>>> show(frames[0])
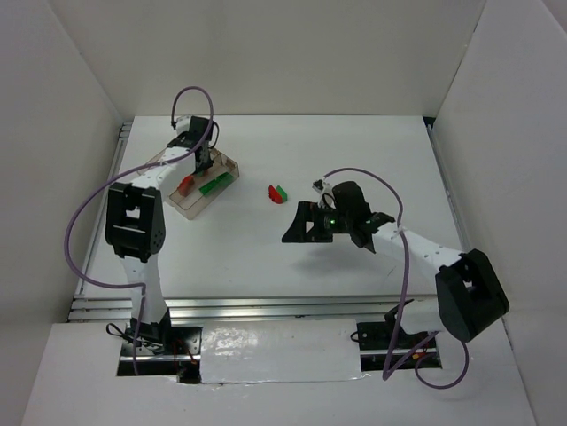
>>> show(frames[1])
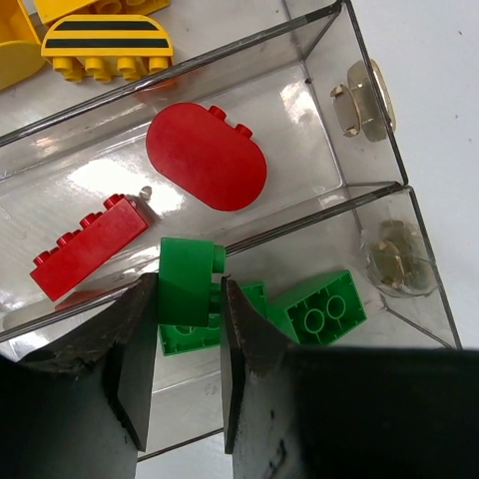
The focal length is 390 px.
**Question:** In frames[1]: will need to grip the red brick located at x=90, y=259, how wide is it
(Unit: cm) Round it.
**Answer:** About 2 cm

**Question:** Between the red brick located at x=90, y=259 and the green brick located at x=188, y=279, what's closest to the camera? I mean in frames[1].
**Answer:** The green brick

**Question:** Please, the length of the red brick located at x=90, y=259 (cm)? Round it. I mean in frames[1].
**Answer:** About 7 cm

